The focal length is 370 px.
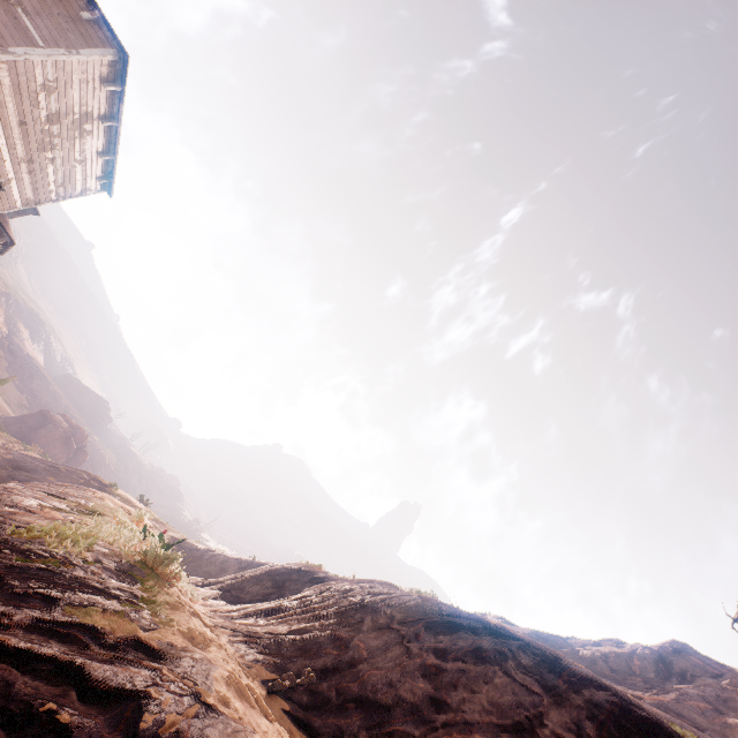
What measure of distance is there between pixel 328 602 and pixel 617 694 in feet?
13.9

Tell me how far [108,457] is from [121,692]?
264 feet

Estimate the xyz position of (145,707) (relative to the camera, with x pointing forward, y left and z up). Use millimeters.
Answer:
(2150, 1300, -1972)

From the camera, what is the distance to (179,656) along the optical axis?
2717mm

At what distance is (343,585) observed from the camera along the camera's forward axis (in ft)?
23.9

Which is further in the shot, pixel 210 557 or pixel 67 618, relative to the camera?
pixel 210 557

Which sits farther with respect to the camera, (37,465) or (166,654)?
(37,465)

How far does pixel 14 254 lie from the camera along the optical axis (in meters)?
75.7

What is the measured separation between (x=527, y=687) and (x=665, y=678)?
2492 cm

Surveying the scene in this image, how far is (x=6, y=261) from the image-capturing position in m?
71.9

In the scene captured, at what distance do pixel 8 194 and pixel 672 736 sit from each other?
934 inches

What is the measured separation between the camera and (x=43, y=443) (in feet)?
132

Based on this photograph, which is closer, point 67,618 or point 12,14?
point 67,618

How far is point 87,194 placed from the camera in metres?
17.4

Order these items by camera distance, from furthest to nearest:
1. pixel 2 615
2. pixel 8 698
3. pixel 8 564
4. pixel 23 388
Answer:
pixel 23 388 > pixel 8 564 > pixel 2 615 > pixel 8 698

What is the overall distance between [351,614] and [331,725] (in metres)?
2.09

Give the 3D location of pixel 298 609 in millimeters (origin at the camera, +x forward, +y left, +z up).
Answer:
(6160, 1184, -4014)

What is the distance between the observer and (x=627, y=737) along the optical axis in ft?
13.5

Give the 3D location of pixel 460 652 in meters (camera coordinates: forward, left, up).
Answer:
(4.95, -1.23, -3.80)

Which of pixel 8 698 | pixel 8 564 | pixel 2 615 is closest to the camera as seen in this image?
pixel 8 698

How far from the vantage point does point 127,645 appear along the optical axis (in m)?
2.61

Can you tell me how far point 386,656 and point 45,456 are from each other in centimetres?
3636

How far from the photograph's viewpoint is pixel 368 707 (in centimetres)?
402
